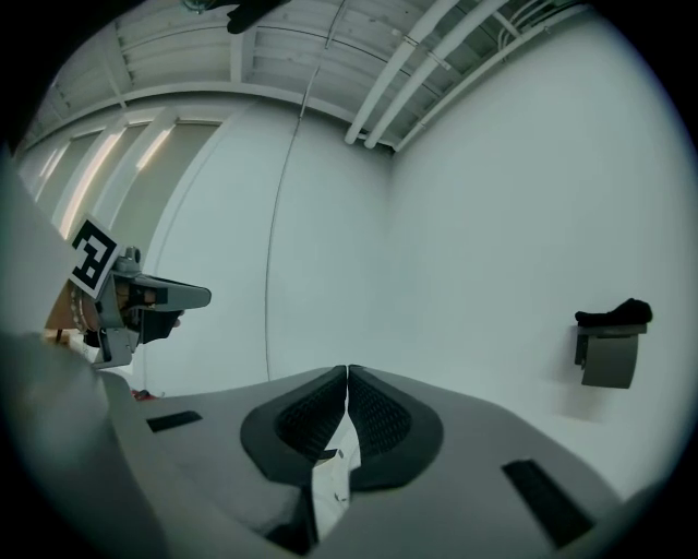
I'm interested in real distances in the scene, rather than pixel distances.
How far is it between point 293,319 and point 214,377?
58.6 centimetres

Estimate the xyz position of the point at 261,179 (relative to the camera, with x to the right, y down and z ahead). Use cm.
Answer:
(-60.3, -71.7, 97.5)

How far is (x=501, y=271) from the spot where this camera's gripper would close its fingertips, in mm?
671

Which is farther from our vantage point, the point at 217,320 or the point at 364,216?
the point at 364,216

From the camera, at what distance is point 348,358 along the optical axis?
1.044 meters

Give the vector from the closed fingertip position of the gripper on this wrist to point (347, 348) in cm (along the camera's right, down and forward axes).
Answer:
(0.7, 39.2, 94.7)

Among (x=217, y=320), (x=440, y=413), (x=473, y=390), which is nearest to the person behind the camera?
(x=440, y=413)

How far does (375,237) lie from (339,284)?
50.0cm

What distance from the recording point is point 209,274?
78.2 centimetres

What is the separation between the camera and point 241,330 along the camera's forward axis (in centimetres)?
81.5

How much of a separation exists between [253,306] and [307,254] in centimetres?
45.1

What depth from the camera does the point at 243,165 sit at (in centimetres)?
93.2

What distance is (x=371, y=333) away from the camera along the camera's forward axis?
1.140m

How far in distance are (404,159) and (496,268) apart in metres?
1.376

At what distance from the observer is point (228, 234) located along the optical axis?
2.800ft

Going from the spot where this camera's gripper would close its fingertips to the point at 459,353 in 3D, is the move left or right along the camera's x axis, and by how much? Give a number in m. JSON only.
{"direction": "right", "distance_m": 0.443}

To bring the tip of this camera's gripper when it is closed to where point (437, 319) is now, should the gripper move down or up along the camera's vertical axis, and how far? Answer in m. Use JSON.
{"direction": "down", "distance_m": 0.117}

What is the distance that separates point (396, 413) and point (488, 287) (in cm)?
66.6

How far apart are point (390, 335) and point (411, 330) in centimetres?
17.6

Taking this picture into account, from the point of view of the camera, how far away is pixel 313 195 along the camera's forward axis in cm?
112.1

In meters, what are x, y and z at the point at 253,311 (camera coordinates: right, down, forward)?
(-0.531, 0.169, 0.859)

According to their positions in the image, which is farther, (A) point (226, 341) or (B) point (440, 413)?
(A) point (226, 341)

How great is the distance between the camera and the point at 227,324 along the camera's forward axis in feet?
2.581

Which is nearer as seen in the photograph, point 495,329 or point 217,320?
point 495,329

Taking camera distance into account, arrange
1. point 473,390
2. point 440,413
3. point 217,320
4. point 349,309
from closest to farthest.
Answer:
point 440,413, point 473,390, point 217,320, point 349,309

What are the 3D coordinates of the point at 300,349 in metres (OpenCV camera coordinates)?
(-0.282, 0.409, 0.935)

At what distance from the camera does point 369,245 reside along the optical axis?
1.247 m
